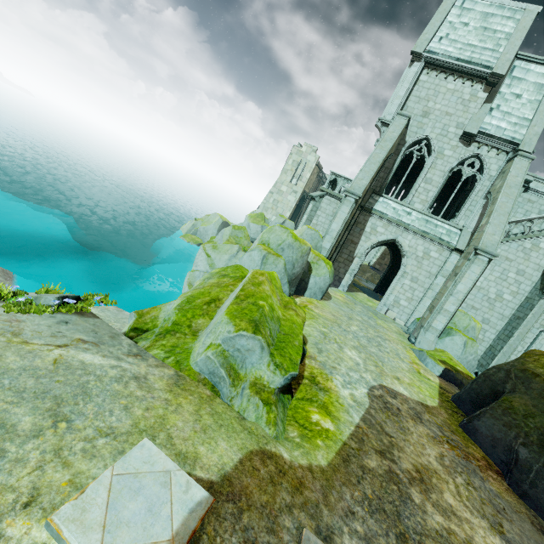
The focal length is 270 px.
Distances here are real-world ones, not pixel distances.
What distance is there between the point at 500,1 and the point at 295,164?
29.0 meters

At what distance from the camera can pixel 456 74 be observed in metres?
17.0

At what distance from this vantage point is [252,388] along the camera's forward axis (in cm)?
478

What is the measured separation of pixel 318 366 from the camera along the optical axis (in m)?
7.43

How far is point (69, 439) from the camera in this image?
9.30 ft

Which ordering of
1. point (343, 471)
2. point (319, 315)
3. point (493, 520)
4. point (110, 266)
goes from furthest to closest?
1. point (110, 266)
2. point (319, 315)
3. point (493, 520)
4. point (343, 471)

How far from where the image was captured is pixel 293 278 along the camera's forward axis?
11.9 meters

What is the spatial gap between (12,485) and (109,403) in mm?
1124

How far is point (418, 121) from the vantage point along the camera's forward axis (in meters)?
17.9

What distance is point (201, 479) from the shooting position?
308 centimetres

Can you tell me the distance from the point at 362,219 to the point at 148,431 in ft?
59.5

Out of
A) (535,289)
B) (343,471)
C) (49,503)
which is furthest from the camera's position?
(535,289)

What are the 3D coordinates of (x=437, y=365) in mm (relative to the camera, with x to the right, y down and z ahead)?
(6933, 3939, 11406)

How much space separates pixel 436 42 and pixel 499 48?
3.59 meters

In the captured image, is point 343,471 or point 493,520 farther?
point 493,520

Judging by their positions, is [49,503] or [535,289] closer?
[49,503]

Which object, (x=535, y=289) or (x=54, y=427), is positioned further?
(x=535, y=289)

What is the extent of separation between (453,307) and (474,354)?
2961 mm

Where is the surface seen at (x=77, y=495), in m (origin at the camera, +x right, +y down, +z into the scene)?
(-1.67, 1.93, 2.34)

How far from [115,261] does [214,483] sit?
34020 mm

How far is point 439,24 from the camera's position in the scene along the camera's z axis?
1744 centimetres

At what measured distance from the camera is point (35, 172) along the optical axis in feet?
252

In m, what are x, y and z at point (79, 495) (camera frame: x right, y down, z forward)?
(-1.66, 1.93, 2.35)
